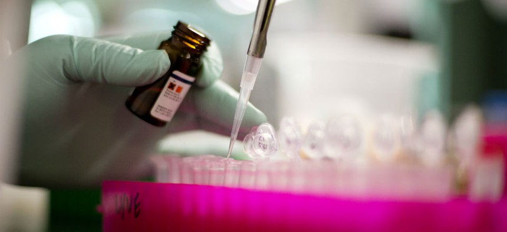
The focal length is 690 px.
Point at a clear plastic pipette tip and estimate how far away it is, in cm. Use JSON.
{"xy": [243, 95], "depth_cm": 32.6}
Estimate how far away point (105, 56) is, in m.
0.336
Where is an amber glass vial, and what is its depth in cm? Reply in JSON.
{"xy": [174, 80], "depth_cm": 33.0}
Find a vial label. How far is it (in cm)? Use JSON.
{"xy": [171, 96], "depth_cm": 33.2}
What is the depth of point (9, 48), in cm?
29.3
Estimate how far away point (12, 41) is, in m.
0.295
